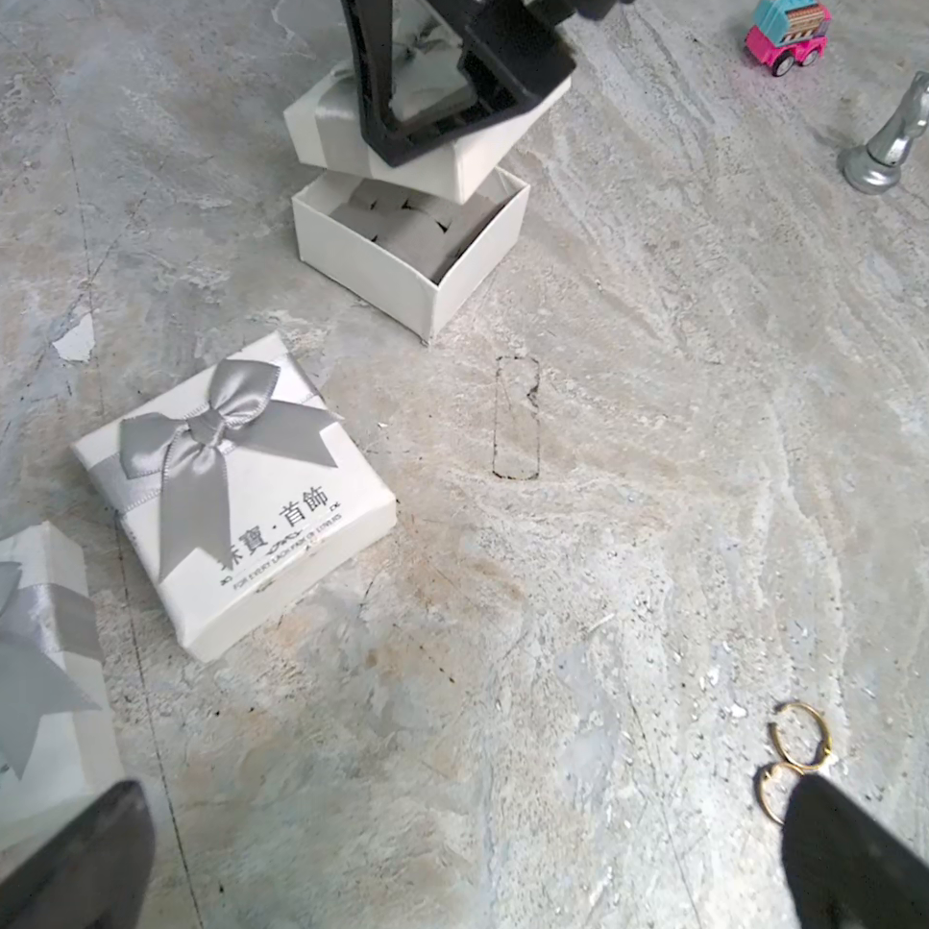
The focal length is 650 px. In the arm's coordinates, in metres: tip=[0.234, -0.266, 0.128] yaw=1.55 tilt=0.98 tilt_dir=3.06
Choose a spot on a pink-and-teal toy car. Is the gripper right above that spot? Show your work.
Pink-and-teal toy car: at (788, 33)
Spot straight below the gripper: (433, 804)
Offset right in the image ≈ 0.194 m
Offset up in the image ≈ 0.366 m
Image right, in the arm's axes = (cos(yaw), sin(yaw)) = (cos(1.55), sin(1.55)) = (0.021, 1.000)
Image up, in the arm's axes = (-sin(yaw), cos(yaw)) = (-1.000, 0.021)
Move = offset right · image right + offset up · image up = 0.194 · (0.021, 1.000) + 0.366 · (-1.000, 0.021) = (-0.362, 0.202) m
Target = tip + move = (0.234, -0.266) + (-0.362, 0.202) = (-0.128, -0.064) m
Length of the move = √((-0.362)² + 0.202²) = 0.415 m
Lined up (within 0.02 m)? 0.415 ≥ 0.02, so no
